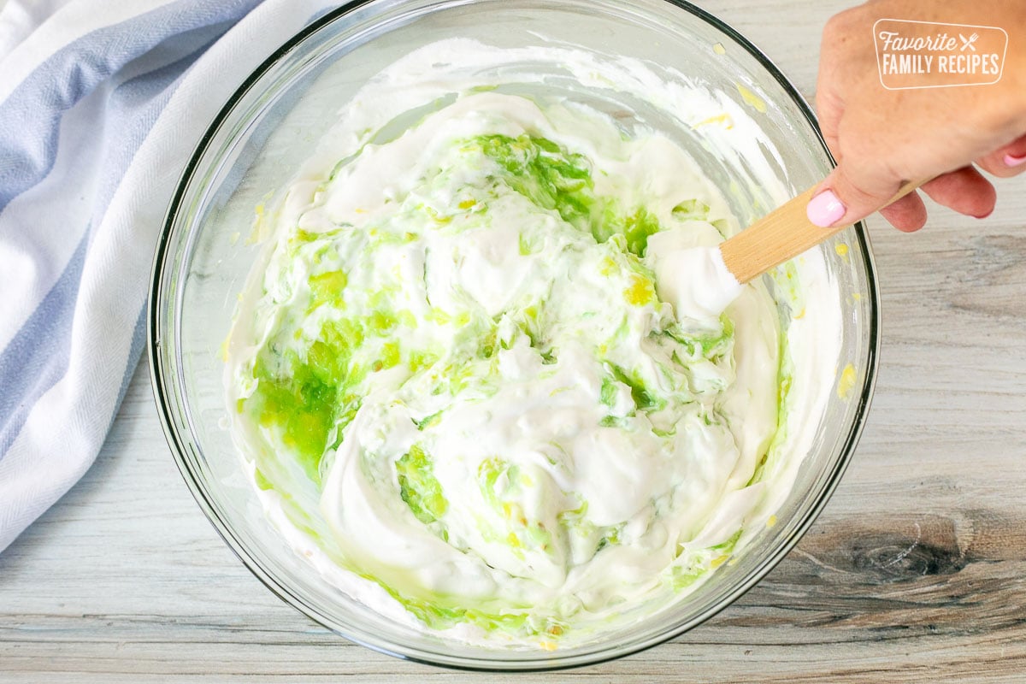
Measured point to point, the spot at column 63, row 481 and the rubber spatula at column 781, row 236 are 30.5 centimetres apart.
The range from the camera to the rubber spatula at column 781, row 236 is 38.9 centimetres.
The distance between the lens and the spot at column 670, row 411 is 43.0 centimetres.
